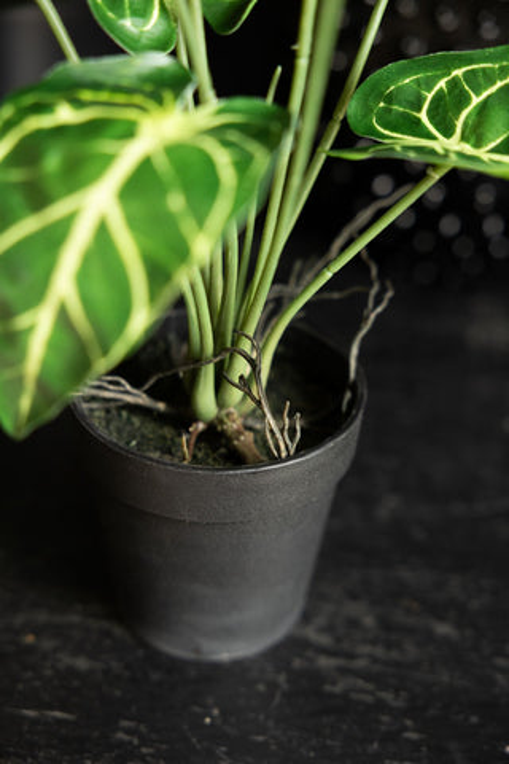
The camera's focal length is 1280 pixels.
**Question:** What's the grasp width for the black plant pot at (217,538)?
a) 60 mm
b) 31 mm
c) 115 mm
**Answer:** c) 115 mm

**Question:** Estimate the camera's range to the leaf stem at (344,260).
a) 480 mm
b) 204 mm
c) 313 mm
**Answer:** a) 480 mm

